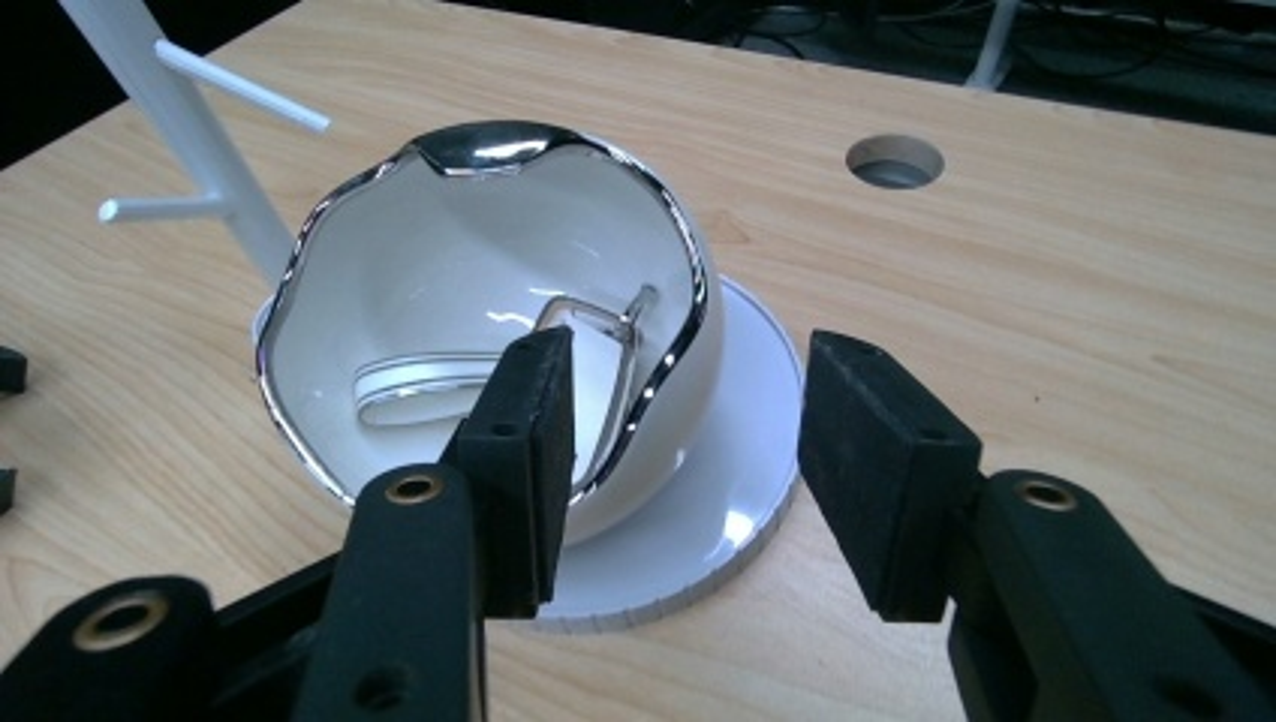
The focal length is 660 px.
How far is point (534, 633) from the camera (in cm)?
21.5
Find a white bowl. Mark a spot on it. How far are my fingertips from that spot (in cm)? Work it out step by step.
Where the fingertips would meet: at (688, 398), depth ≈ 11.2 cm
White bowl: at (513, 233), depth ≈ 23.5 cm
Ahead = object depth - fingertip depth = 23.5 - 11.2 = 12.3 cm
Right of the fingertips ≈ -5.3 cm
Down from the fingertips ≈ -5.2 cm
Total distance = sqrt(ahead^2 + right^2 + down^2) = sqrt(12.3^2 + (-5.3)^2 + (-5.2)^2) = 14.4 cm
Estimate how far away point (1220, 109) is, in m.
1.380
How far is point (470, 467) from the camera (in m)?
0.075
